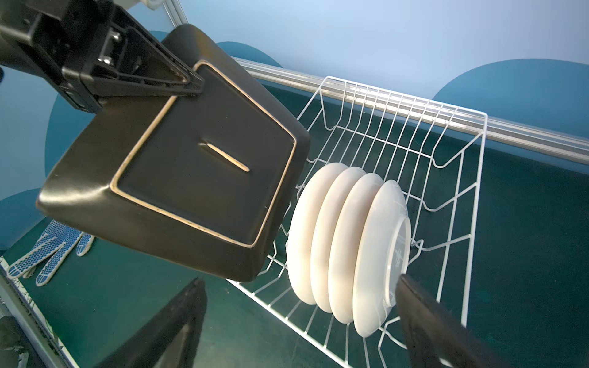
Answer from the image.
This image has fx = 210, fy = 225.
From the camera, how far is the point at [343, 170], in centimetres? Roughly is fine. 28 cm
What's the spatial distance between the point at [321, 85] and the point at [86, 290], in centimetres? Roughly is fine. 63 cm
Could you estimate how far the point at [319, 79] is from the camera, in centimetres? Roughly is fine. 55 cm
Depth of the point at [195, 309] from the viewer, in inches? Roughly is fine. 3 in
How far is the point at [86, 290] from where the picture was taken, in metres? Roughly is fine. 0.40 m
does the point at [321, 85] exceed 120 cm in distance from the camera No
